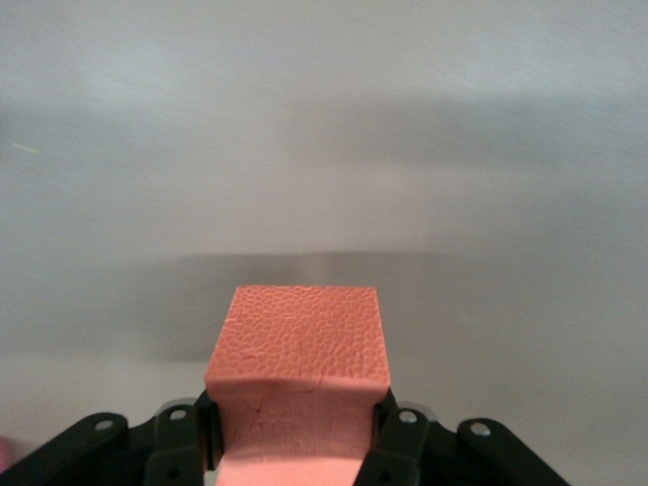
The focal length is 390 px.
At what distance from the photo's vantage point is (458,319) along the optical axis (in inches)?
9.67

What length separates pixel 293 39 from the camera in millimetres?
191

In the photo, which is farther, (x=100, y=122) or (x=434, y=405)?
(x=434, y=405)

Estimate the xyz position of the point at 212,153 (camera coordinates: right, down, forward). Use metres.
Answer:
(-0.061, -0.050, 0.208)

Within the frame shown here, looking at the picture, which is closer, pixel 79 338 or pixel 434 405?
pixel 79 338

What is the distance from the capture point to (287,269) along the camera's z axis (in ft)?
0.761

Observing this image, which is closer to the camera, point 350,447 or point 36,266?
point 350,447

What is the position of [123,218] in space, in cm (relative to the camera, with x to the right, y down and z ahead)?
(-11.5, -1.6, 22.0)

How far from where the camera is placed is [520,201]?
221 mm

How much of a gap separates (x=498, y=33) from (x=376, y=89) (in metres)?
0.065

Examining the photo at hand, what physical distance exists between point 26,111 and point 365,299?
196 millimetres

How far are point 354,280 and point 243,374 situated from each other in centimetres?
12.4

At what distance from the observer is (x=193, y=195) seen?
21.6cm

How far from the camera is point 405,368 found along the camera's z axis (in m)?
0.257

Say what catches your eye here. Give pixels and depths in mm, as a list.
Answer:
- orange block (298, 375): 120 mm

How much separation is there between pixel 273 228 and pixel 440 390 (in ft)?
0.516

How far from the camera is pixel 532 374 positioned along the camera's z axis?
26.1 cm

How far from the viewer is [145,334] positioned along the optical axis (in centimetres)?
24.5
